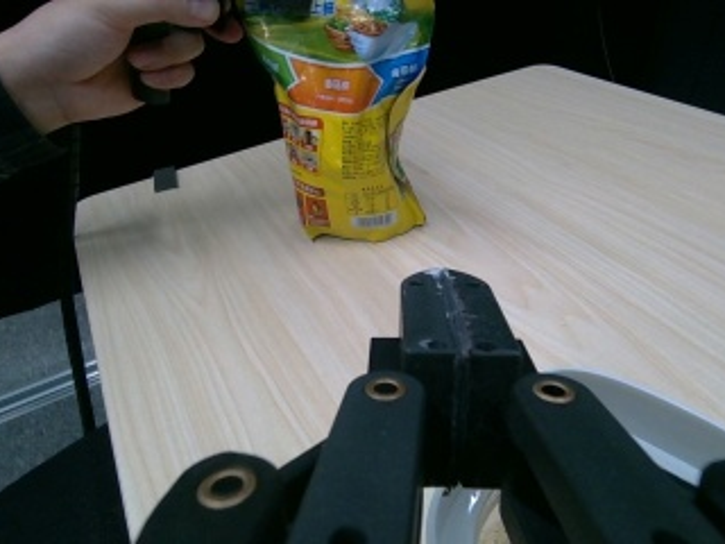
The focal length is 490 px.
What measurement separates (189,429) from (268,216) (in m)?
0.20

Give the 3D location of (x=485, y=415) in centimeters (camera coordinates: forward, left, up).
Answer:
(7.8, -2.0, -2.3)

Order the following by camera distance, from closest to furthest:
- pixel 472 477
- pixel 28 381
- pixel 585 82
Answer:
pixel 472 477 → pixel 585 82 → pixel 28 381

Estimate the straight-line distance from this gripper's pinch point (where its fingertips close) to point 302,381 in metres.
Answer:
0.18

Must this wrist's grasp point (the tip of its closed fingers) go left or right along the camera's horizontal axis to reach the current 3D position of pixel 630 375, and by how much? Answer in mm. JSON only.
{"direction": "right", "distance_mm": 126}

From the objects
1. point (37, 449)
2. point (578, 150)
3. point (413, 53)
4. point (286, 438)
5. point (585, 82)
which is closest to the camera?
point (286, 438)

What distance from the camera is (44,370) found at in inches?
48.30

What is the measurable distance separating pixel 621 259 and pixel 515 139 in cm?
20.1

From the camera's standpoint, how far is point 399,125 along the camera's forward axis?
0.33 meters

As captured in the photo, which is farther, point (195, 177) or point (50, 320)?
point (50, 320)

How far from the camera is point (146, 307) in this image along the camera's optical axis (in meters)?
0.34

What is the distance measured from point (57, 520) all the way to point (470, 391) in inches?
12.66

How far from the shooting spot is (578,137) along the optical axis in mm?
473

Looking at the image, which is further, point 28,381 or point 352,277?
point 28,381

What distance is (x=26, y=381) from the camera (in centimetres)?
120.3

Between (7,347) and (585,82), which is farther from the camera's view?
(7,347)

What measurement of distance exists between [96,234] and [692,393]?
438 mm

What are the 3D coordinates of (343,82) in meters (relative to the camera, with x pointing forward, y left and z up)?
(0.289, 0.011, 0.111)

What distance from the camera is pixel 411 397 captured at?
0.07m

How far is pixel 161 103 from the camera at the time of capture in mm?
349

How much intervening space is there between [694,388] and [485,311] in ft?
0.70

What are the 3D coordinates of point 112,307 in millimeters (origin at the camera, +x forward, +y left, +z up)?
(342, 169, -24)

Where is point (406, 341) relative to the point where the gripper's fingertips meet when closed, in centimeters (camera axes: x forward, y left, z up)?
(-2.9, 0.8, -0.3)

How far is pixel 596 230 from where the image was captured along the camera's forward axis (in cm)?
35.2

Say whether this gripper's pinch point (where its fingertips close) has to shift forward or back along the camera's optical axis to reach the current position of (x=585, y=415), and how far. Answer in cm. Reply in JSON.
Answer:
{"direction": "back", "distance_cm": 4.9}

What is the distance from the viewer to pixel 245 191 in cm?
45.1

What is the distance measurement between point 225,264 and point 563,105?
1.336 ft
